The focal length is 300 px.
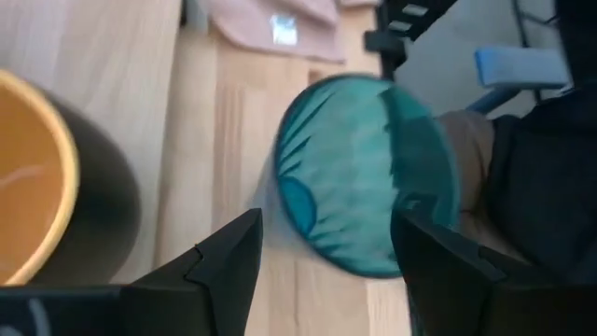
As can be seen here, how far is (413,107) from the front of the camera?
0.15 meters

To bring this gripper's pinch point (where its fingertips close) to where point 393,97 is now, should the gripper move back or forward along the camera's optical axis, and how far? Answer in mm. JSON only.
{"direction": "forward", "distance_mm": 43}

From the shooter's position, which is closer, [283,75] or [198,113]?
[198,113]

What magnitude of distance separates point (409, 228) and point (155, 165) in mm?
181

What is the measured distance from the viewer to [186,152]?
26.4 cm

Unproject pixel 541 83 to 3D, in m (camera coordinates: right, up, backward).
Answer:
(0.589, 0.214, -0.731)

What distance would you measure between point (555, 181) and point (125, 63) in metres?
0.68

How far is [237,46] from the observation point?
0.31m

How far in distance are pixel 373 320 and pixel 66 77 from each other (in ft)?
1.04

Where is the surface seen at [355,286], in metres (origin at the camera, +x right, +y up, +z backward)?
(0.052, -0.110, -0.287)

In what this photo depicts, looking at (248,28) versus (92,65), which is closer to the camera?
(92,65)

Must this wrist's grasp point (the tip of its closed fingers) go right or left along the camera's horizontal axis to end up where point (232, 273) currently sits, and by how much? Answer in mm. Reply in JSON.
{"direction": "left", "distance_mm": 26}

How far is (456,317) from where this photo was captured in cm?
7.0

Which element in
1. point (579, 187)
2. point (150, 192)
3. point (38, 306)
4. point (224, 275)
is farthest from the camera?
point (579, 187)

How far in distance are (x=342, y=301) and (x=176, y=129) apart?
21.8 cm

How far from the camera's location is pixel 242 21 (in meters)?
0.31

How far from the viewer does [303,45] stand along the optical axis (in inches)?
12.96

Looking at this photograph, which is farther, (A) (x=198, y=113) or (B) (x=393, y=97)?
(A) (x=198, y=113)

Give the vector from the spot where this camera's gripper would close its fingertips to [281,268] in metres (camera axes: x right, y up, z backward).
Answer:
(-0.028, -0.068, -0.159)

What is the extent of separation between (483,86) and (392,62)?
0.46 m

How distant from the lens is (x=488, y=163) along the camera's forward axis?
631mm

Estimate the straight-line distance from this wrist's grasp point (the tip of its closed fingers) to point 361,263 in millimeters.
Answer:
31

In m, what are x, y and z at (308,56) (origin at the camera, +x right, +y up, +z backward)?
(0.008, 0.125, -0.329)

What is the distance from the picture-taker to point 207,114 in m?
0.28

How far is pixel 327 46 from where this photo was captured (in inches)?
13.36

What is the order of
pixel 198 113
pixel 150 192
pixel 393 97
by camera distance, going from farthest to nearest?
pixel 198 113
pixel 150 192
pixel 393 97

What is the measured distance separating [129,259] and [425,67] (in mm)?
1709
